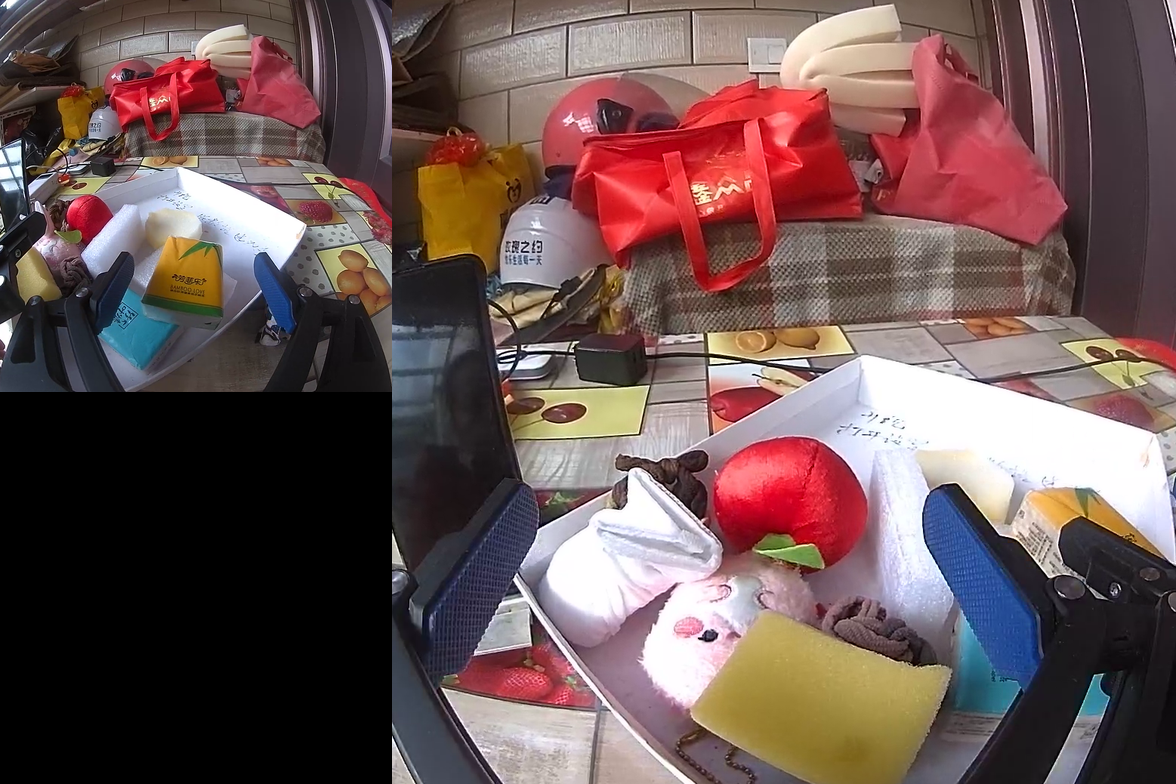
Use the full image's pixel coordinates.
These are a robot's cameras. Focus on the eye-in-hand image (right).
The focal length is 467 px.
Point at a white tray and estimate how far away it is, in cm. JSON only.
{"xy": [1001, 396], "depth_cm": 28.8}
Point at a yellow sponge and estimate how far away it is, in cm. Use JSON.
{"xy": [819, 712], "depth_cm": 8.7}
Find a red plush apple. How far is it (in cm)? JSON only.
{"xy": [789, 502], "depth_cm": 17.7}
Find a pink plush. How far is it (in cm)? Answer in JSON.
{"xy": [713, 630], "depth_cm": 13.3}
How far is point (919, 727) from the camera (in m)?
0.083
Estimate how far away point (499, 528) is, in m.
0.088
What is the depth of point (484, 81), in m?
0.797
